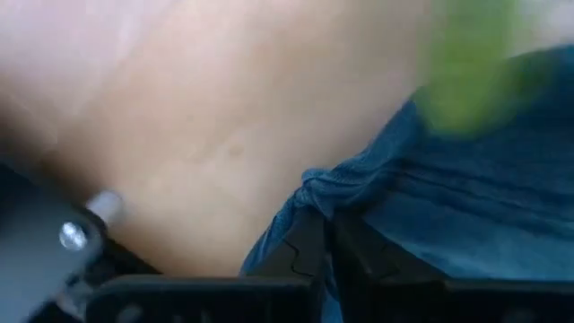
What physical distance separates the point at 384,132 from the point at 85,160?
0.13m

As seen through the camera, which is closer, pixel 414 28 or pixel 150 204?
pixel 414 28

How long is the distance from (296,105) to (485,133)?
2.98 inches

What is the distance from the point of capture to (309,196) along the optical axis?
0.348ft

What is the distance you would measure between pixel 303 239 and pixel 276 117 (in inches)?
2.46

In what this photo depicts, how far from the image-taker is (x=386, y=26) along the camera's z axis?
0.11 metres

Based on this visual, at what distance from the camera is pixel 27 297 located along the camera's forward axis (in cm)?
11.6

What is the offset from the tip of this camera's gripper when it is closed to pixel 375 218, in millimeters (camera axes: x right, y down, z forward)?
(24, 3, 7)

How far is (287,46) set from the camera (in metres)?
0.11

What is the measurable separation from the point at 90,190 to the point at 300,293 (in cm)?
13.2

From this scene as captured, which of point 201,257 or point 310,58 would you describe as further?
point 201,257

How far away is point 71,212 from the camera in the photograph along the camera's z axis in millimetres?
110

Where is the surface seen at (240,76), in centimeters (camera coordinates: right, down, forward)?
(-1.9, -3.5, 11.5)

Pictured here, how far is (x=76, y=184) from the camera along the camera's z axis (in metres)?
0.13

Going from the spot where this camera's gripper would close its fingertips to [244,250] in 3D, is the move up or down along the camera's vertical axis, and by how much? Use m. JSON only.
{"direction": "down", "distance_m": 0.024}

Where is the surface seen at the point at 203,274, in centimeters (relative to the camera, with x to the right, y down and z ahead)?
(-4.4, 5.7, 14.8)

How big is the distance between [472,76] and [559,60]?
1.17 inches

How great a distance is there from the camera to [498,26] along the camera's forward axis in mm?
109

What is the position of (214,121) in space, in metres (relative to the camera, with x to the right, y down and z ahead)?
(-0.031, -0.018, 0.121)

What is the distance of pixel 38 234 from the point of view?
111mm

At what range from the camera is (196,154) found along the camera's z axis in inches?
4.96

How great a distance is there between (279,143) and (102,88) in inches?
2.91

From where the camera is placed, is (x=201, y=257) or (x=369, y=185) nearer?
(x=369, y=185)

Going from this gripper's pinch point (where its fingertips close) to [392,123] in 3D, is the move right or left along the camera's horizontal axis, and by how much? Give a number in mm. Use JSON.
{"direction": "right", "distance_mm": 32}

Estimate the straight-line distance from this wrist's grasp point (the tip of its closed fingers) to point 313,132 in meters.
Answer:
0.04
